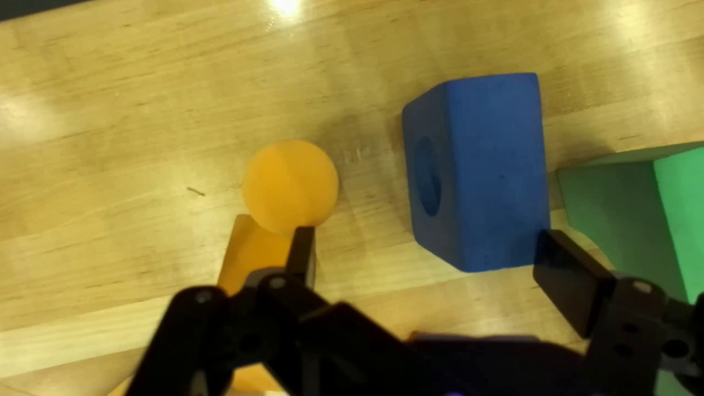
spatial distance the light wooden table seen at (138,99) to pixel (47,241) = 10 cm
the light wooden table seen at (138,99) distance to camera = 23 cm
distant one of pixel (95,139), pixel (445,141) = Pixel (95,139)
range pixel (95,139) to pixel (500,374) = 24 cm
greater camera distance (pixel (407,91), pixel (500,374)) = Pixel (407,91)
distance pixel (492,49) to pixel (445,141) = 10 cm
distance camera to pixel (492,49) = 23 cm
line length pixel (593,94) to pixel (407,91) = 11 cm
